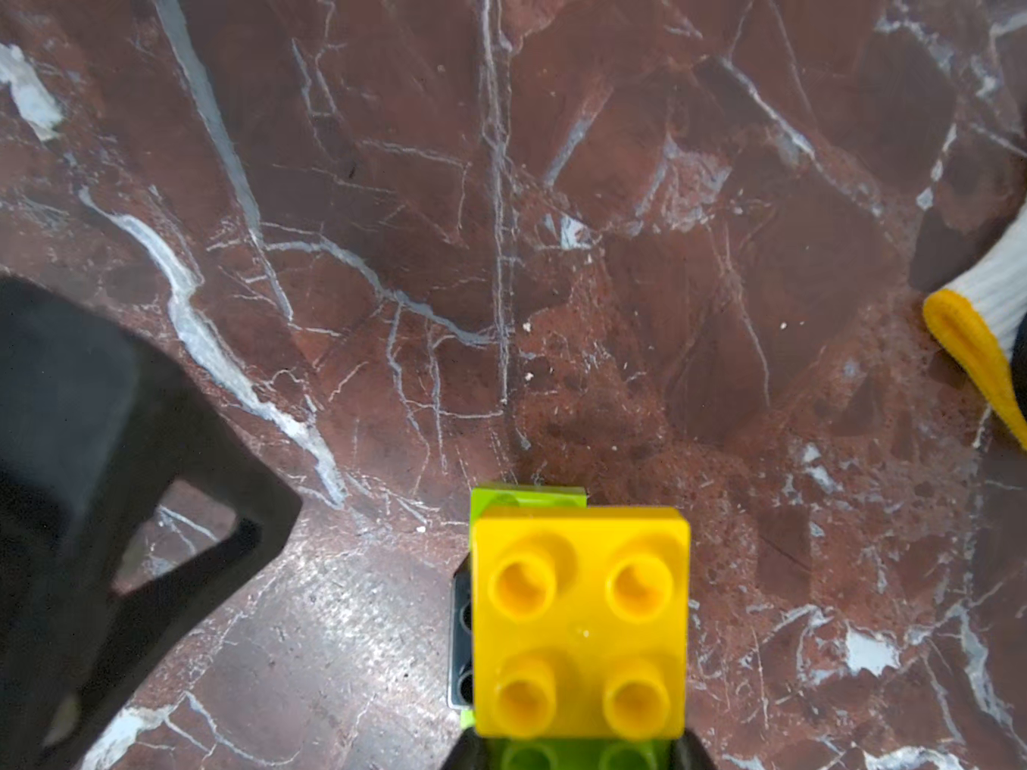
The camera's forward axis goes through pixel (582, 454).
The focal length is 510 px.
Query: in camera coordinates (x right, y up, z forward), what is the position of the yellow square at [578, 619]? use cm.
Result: (0.0, -2.2, 7.5)
